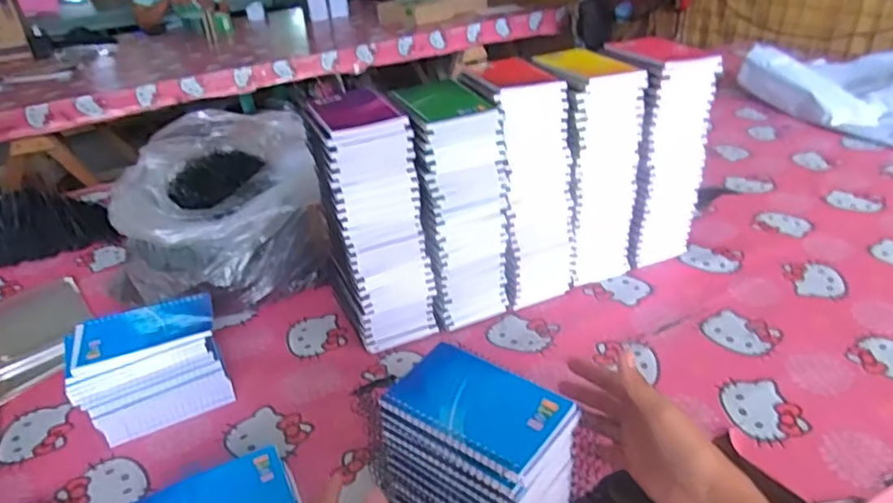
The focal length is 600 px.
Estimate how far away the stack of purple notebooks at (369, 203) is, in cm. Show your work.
Endpoints: (350, 90), (402, 343)
True span ≈ 31.2 cm
Span in pixels = sqrt((402 - 350)^2 + (343 - 90)^2) = 258 px
Depth = focal length * true span / span in pixels = 600 * 31.2 / 258 = 72.6 cm
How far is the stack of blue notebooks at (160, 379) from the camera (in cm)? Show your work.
Endpoints: (66, 393), (220, 354)
True span ≈ 17.4 cm
Span in pixels = sqrt((220 - 66)^2 + (393 - 354)^2) = 159 px
Depth = focal length * true span / span in pixels = 600 * 17.4 / 159 = 65.7 cm
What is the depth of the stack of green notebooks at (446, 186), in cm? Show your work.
Endpoints: (438, 81), (489, 317)
True span ≈ 28.9 cm
Span in pixels = sqrt((489 - 438)^2 + (317 - 81)^2) = 241 px
Depth = focal length * true span / span in pixels = 600 * 28.9 / 241 = 72.0 cm
